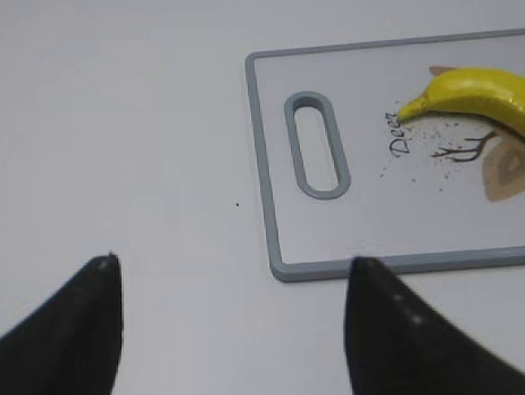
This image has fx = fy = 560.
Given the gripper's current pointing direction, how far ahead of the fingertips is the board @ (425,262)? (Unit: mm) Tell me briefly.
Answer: 221 mm ahead.
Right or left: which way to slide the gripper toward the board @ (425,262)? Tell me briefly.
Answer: The answer is right.
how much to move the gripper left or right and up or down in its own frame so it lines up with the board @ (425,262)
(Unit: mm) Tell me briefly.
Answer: Move the gripper 130 mm right and 127 mm down.
